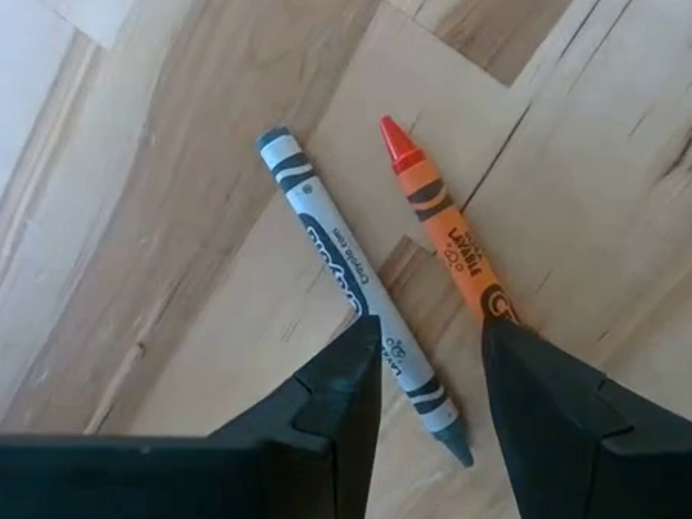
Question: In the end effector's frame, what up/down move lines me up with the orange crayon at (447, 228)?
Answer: Up: 23 mm

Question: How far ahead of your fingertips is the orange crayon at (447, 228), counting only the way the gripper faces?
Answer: Approx. 10 mm

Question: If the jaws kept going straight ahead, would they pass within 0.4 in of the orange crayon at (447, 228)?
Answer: No

